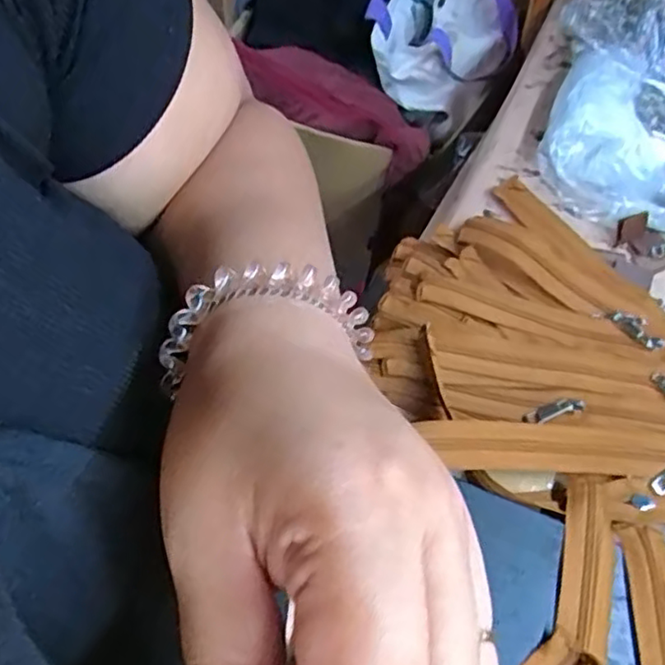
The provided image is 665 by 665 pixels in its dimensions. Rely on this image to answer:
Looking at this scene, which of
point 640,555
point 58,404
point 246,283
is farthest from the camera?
point 640,555

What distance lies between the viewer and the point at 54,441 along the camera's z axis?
0.579 ft

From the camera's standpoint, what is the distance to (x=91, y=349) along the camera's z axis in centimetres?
19.7

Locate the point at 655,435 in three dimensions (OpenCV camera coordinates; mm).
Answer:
(211, 68, 428)

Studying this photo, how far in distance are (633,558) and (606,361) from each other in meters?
0.139

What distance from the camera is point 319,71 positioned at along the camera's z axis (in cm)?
74.8

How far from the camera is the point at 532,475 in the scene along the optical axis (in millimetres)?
421

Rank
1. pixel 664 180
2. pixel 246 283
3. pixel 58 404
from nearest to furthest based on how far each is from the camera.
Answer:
1. pixel 58 404
2. pixel 246 283
3. pixel 664 180

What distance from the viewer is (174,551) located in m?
0.153

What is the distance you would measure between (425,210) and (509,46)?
0.781 feet

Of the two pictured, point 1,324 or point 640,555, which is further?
point 640,555

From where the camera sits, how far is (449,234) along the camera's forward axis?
52.1 centimetres

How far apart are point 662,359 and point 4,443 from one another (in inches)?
17.04

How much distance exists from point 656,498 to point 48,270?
0.388 metres

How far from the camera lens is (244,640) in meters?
0.141

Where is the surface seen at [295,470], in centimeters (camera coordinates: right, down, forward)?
(-0.8, 3.0, 13.9)

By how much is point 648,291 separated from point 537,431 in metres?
0.169

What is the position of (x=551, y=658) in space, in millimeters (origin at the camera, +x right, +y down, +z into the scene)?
(118, 176, 351)

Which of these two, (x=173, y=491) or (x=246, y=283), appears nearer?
(x=173, y=491)

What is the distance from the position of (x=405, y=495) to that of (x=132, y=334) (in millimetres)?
115

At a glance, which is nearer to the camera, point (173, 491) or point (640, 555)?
point (173, 491)

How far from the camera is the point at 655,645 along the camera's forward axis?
0.360 meters

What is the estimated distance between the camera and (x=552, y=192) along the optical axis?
1.823ft
